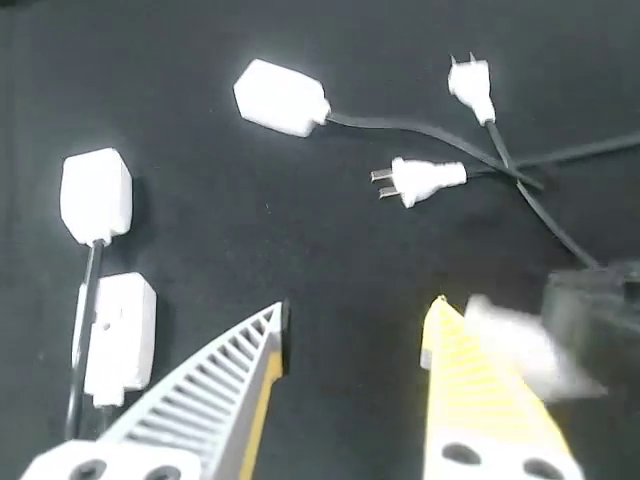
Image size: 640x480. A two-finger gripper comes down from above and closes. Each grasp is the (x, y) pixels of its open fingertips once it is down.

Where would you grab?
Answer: [[230, 141], [298, 67]]

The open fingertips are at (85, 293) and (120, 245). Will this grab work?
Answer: No

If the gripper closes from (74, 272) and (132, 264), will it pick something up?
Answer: Yes

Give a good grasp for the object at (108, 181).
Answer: [[65, 280], [132, 266]]

